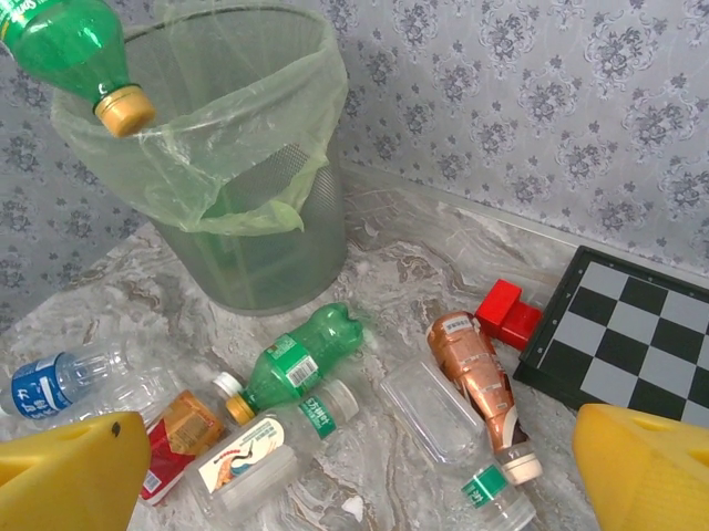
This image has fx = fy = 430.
| the point at [440, 175] camera range | 26 inches |
| depth separation the green bottle seen at [61, 45] to the bin seen at [243, 232] | 8 inches |
| closer: the point at [30, 459] or the copper-brown bottle seen at [478, 382] | the point at [30, 459] |
| the point at [271, 137] or the checkerboard seen at [632, 332] nearer camera | the point at [271, 137] |
| depth at the point at [492, 143] | 23 inches |
| the point at [259, 33] vs the point at [670, 433] depth delta | 17 inches |
